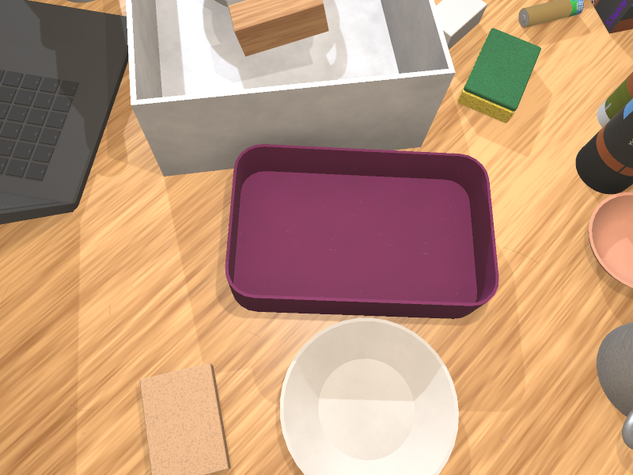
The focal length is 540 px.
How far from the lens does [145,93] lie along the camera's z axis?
1.500 ft

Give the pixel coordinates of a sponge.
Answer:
(499, 75)

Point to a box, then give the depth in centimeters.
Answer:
(184, 423), 42.8 centimeters

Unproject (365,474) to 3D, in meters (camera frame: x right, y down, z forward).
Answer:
(0.040, 0.190, 0.433)

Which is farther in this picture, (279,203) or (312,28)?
(279,203)

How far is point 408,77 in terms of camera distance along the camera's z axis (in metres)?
0.438

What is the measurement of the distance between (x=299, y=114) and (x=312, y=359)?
209 mm

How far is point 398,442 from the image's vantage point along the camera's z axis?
0.448 meters

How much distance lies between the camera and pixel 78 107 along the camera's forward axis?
1.754 feet

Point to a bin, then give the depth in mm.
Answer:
(360, 232), 514 mm

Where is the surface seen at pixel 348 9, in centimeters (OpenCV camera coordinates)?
(3.6, -25.7, 60.8)

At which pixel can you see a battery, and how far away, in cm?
(549,12), 60.2 cm

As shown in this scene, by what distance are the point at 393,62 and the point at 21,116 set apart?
15.09 inches

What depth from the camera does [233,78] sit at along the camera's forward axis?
56.7 cm

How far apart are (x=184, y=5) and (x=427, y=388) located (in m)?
0.474

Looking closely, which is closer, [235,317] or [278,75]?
[235,317]

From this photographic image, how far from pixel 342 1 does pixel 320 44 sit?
0.067 meters

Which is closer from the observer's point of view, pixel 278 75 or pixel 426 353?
pixel 426 353

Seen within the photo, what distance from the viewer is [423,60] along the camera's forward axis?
499 mm

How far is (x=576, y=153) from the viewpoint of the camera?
1.841ft

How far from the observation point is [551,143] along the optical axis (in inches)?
22.18
